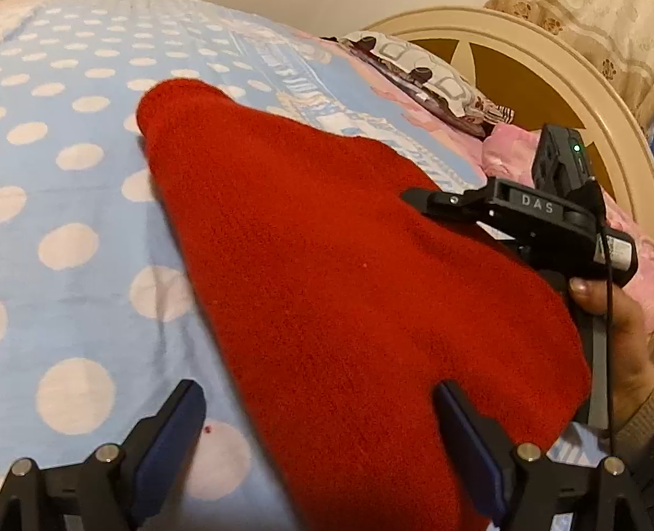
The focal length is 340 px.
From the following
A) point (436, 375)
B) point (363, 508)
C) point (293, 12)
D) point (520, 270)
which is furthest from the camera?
point (293, 12)

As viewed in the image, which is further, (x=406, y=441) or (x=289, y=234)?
(x=289, y=234)

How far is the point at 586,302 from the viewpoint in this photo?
0.147 m

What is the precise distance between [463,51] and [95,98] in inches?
53.02

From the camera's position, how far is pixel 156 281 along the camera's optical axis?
0.128m

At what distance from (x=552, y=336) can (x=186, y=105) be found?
229 mm

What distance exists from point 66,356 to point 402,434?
4.60 inches

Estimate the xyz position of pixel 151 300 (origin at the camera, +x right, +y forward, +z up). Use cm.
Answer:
(-7.1, 12.1, -1.3)

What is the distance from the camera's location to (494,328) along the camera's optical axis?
140mm

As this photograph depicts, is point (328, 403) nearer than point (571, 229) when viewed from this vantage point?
Yes

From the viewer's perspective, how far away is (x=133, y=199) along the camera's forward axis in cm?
14.9

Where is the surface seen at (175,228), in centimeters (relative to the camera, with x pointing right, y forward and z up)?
(-7.4, 15.1, 1.9)

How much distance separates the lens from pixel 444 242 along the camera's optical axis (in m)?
0.164

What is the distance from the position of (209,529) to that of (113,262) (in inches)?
4.34

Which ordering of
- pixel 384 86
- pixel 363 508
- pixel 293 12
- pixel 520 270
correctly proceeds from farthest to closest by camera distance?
pixel 293 12 > pixel 384 86 > pixel 520 270 > pixel 363 508

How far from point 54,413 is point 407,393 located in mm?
119

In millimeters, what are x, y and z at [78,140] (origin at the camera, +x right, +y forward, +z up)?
(-154, 157, 83)

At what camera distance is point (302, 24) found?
1.740 meters

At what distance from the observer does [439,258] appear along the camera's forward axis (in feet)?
0.527

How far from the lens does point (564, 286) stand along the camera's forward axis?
0.175m

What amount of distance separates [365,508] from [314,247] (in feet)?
0.314

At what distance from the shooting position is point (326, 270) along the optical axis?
12.6 centimetres
